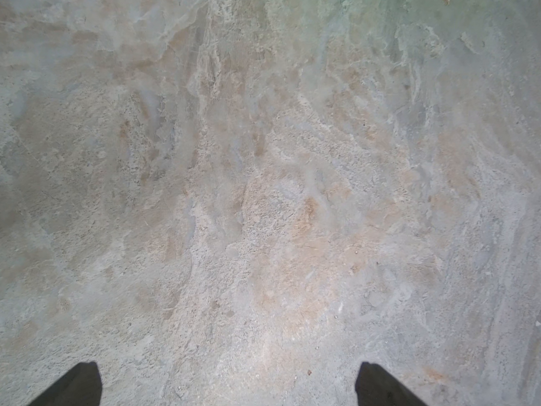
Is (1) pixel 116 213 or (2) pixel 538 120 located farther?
(2) pixel 538 120

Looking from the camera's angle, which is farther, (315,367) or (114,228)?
(315,367)

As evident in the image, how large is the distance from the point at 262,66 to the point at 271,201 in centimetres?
9.5

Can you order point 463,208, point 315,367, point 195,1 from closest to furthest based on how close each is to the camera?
point 195,1 → point 315,367 → point 463,208

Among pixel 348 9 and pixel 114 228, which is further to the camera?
pixel 348 9

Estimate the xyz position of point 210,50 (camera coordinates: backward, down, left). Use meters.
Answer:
(-0.198, -0.102, 0.044)

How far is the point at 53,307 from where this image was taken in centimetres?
15.9

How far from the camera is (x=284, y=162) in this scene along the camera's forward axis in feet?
0.715

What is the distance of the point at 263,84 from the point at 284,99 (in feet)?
0.063

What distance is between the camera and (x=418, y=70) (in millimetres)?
263

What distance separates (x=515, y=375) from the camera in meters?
0.300

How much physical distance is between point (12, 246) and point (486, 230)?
1.256 feet

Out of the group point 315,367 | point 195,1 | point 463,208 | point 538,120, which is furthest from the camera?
point 538,120

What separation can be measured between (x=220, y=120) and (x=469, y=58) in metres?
0.239

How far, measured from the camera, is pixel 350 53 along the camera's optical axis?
239 millimetres

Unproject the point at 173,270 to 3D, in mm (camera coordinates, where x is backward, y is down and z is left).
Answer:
(-187, 45, 69)

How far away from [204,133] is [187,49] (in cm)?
5.6

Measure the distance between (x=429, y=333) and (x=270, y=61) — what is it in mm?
254

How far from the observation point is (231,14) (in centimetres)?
20.4

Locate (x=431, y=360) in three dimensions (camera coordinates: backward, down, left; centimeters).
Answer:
(-26.5, 13.0, -13.8)

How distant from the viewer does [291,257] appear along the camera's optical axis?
0.219m

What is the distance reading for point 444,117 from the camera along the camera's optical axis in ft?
0.898

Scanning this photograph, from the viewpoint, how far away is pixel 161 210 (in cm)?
18.5
